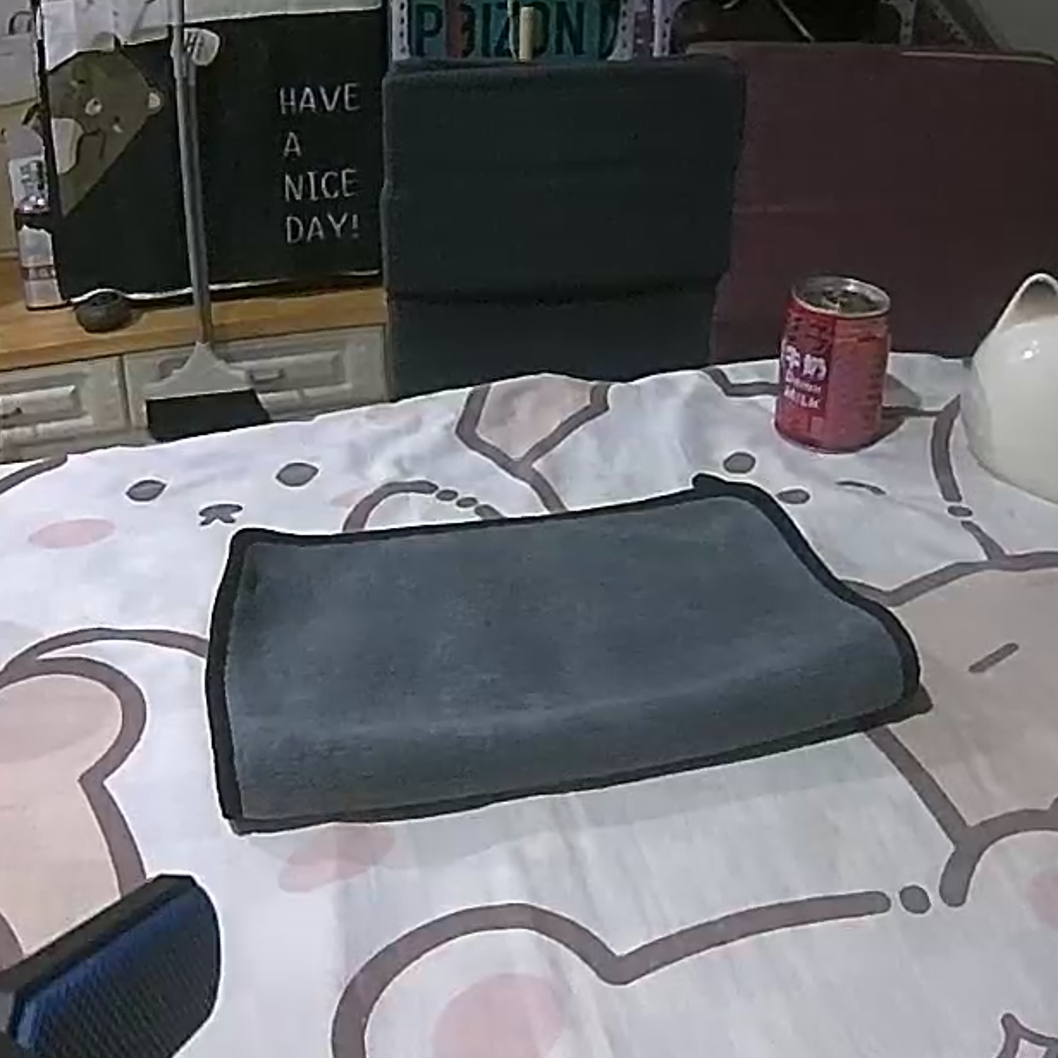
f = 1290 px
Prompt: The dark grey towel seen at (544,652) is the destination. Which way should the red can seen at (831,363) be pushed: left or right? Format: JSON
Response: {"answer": "left"}

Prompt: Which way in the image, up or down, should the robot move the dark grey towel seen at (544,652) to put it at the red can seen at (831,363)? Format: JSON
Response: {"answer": "up"}

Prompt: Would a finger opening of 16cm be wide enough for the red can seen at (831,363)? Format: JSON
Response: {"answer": true}

